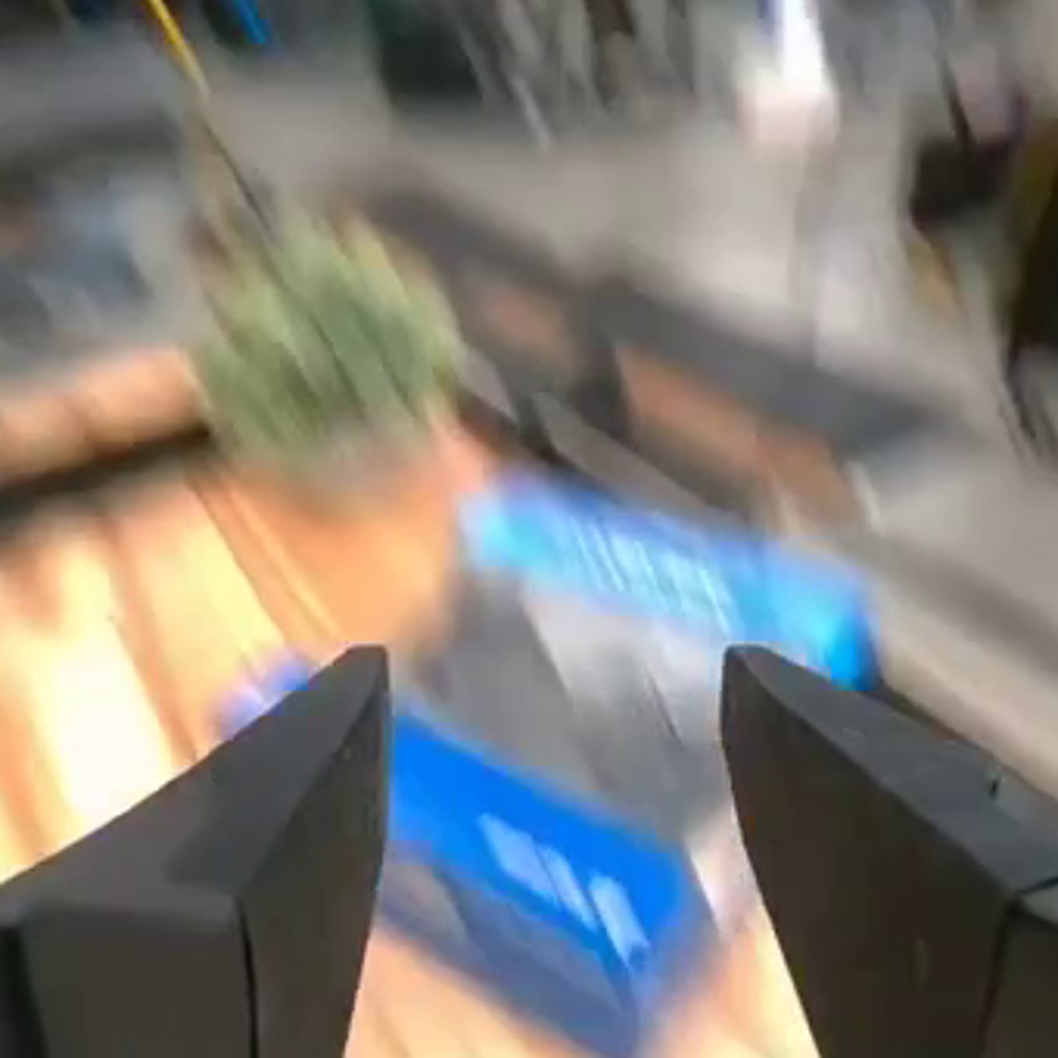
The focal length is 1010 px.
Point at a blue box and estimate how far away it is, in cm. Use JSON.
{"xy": [567, 882], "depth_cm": 29.1}
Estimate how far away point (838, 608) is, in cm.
37.5
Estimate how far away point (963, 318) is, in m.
2.610
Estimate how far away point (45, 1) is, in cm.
121.8
